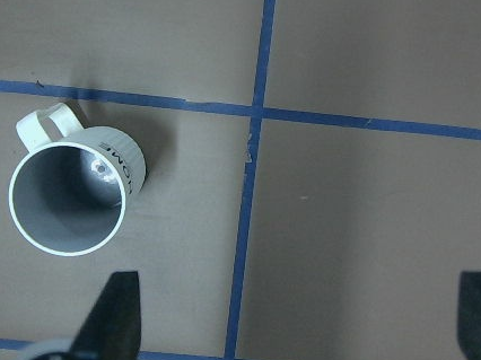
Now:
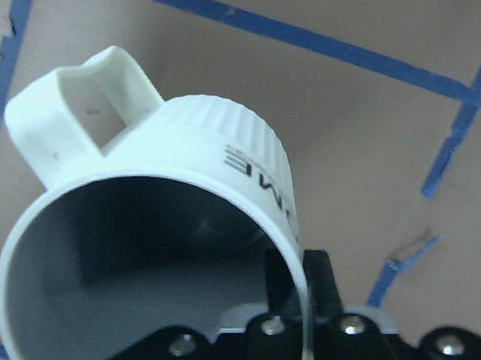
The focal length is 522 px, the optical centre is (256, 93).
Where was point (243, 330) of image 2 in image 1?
on the gripper
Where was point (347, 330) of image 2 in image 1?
on the gripper
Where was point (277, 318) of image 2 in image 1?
on the gripper
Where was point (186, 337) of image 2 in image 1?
on the gripper
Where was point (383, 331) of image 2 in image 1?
on the gripper
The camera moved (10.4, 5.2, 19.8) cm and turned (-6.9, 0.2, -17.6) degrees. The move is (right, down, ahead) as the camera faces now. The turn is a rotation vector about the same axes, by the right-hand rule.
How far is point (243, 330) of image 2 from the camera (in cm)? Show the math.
Same point in image 1: it moves with the camera, so can't triangulate
Depth by eye ≈ 11.7 cm
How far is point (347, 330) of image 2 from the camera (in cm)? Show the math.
Same point in image 1: it moves with the camera, so can't triangulate
Depth by eye ≈ 11.1 cm
